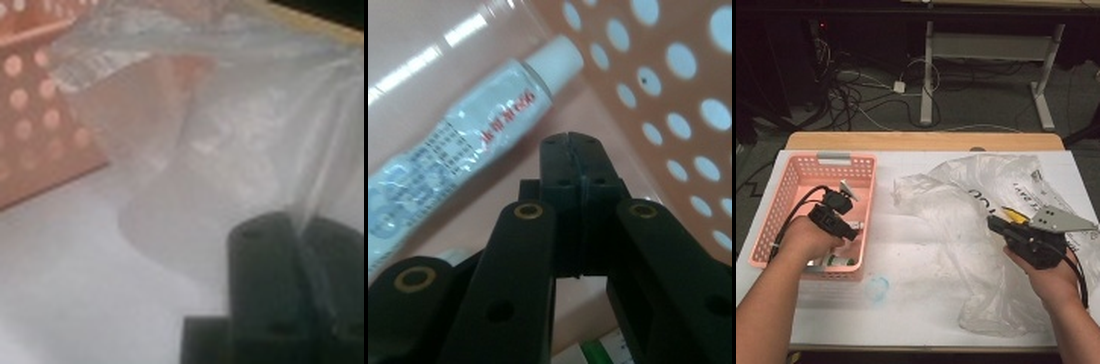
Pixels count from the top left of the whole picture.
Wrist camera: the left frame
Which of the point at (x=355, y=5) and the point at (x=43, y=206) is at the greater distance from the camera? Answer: The point at (x=355, y=5) is farther.
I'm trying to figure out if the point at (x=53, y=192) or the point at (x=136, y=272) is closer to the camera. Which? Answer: Going with the point at (x=136, y=272).
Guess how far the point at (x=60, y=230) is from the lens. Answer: Looks like 35 centimetres.
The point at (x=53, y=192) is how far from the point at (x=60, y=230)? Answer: approx 3 centimetres
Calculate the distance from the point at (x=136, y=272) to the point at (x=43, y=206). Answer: About 7 centimetres, straight-line.
